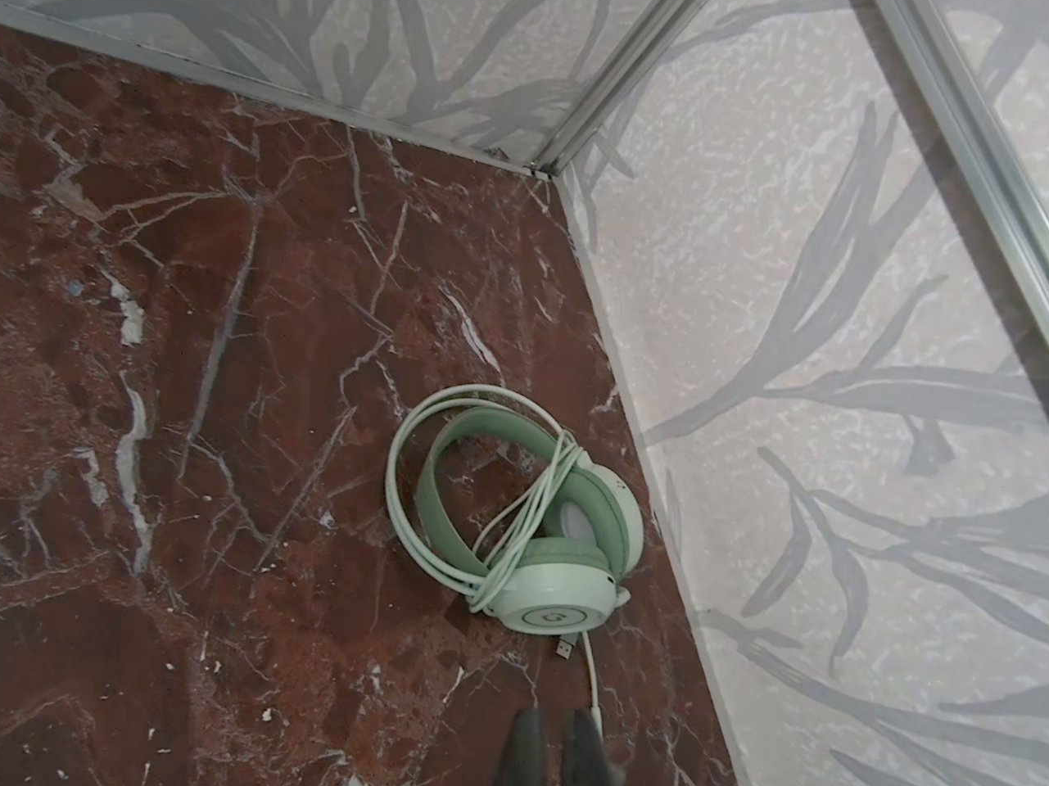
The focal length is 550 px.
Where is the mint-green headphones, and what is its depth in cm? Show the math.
Pixel: (547, 582)
Endpoints: (404, 419), (615, 607)
Size in the image = √((615 - 404)² + (607 - 419)²) = 283 px
Actual size ≈ 22.8 cm
Depth = focal length · actual size / size in the image = 550 · 22.8 / 283 = 44.3 cm
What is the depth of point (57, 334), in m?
0.358
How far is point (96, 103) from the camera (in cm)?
42.3
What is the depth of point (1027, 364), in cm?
41.4
